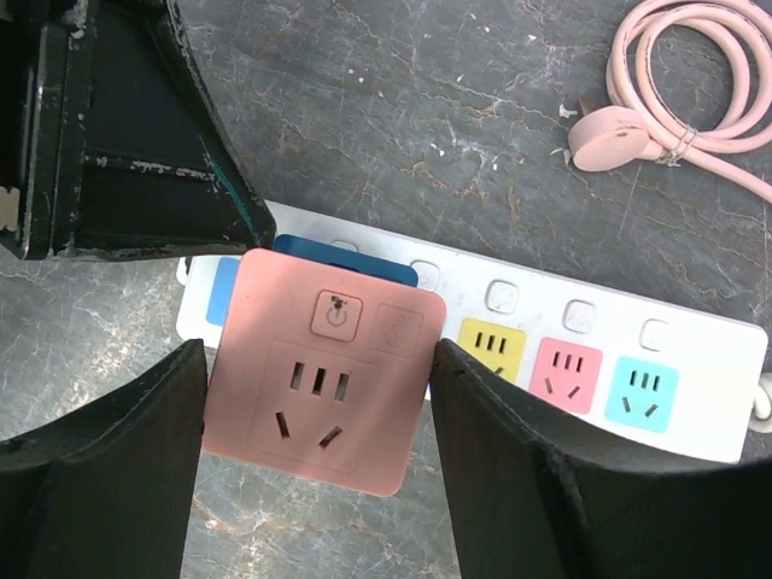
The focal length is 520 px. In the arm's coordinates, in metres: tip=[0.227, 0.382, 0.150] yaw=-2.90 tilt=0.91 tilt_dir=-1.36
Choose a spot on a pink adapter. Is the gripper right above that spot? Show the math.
Pink adapter: pixel (333, 331)
Spot straight below the gripper: (320, 349)
Gap right in the picture ≈ 0.004 m
Gap up in the picture ≈ 0.006 m
Picture right, in the arm's axes = (cos(yaw), sin(yaw)) = (cos(-2.90), sin(-2.90)) = (-0.971, -0.239)
Picture up, in the arm's axes = (-sin(yaw), cos(yaw)) = (0.239, -0.971)
Move = gap right × picture right + gap up × picture up = 0.004 × (-0.971, -0.239) + 0.006 × (0.239, -0.971) = (-0.002, -0.007) m
Goal = tip + move = (0.227, 0.382) + (-0.002, -0.007) = (0.225, 0.375) m
Length of the move = √((-0.002)² + (-0.007)²) = 0.007 m
Lined up (within 0.02 m)? 0.007 < 0.02, so yes
